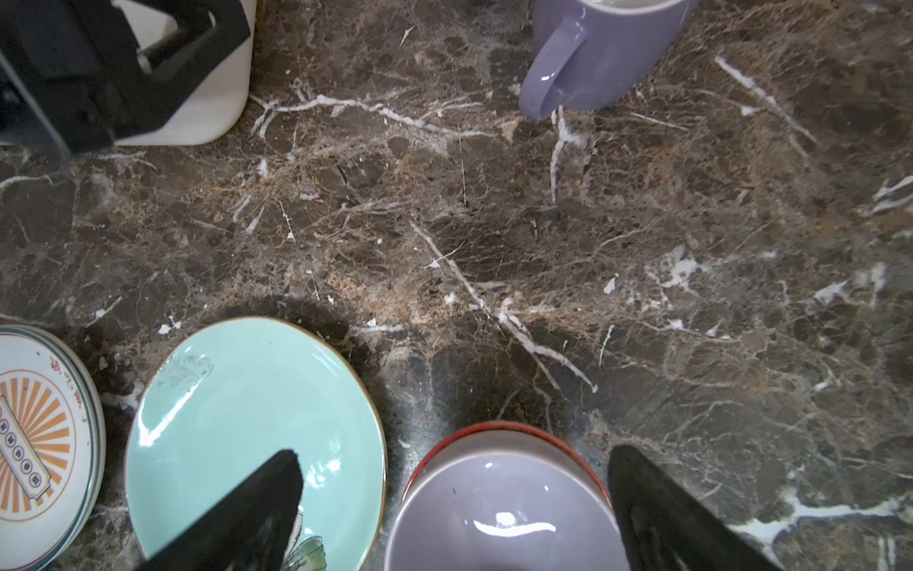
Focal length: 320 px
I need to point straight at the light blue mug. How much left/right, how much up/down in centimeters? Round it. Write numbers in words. Eight centimetres to the right, twelve centimetres up
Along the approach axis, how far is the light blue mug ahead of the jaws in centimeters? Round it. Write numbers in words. Thirteen centimetres
